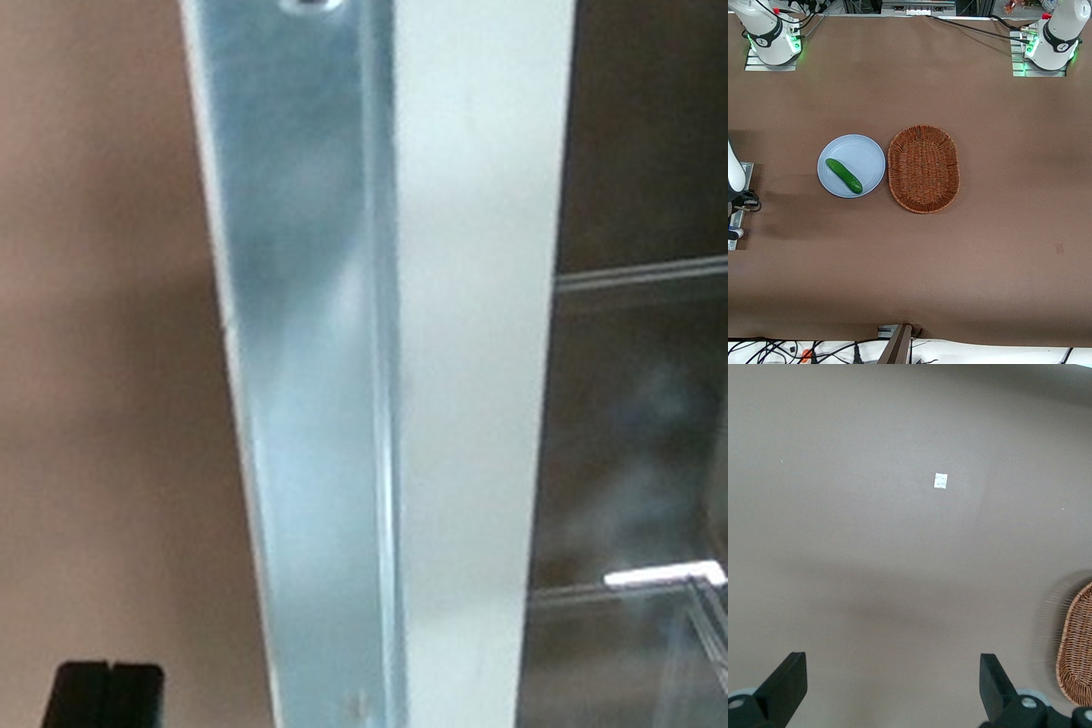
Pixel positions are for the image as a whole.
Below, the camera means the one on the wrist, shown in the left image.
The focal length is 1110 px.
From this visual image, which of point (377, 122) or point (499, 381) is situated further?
point (499, 381)

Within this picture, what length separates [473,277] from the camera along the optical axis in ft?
0.442

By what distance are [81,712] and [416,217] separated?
7.0 centimetres

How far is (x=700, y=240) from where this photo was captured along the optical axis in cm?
18.0

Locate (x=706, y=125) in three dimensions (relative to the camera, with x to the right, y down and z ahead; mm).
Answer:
(49, -35, 167)

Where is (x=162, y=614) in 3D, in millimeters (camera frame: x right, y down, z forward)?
(-38, 48, 209)

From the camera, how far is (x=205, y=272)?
165 millimetres

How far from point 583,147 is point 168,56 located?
0.201 feet

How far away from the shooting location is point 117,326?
0.550 ft

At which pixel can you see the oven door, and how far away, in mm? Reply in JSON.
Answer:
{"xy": [301, 294], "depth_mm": 128}

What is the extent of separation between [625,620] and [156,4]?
153 millimetres

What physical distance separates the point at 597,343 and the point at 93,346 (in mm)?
82

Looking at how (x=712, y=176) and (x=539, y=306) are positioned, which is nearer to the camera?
(x=539, y=306)

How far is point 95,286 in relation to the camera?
163 mm

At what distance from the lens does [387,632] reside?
6.62 inches

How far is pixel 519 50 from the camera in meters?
0.119

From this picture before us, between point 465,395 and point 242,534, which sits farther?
point 242,534

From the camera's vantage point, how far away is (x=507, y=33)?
0.117 meters
